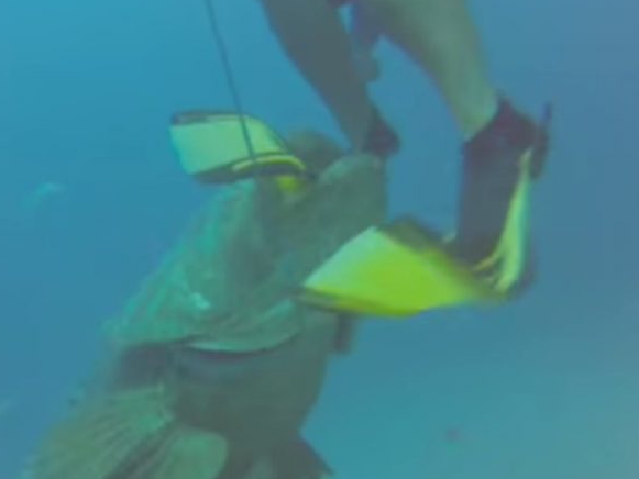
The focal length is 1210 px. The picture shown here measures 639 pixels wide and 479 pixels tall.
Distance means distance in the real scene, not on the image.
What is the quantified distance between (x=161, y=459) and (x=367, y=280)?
0.98m

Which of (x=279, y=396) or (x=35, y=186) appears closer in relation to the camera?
(x=279, y=396)

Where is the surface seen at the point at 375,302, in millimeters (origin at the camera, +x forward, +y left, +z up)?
(2061, -94, -107)

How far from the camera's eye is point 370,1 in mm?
2483

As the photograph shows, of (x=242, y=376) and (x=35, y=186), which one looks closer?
(x=242, y=376)

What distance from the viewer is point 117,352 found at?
301cm

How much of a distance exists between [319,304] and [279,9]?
90 cm

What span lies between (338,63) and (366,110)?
152 mm

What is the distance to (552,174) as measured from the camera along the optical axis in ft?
34.2

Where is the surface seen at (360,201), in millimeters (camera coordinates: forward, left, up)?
(2858, -95, 89)

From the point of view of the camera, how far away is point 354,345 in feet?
10.1

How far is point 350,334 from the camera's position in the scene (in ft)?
9.71

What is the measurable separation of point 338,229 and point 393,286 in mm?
795

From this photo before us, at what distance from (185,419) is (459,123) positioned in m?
0.98

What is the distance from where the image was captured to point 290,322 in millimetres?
2783

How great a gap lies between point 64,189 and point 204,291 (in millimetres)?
8671

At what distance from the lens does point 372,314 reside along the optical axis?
2137mm

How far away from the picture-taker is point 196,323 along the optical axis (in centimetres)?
281

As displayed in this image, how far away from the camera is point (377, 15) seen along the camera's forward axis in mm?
2530

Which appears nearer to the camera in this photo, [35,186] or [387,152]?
[387,152]

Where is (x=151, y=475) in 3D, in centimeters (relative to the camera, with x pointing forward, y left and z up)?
(280, 39, -55)
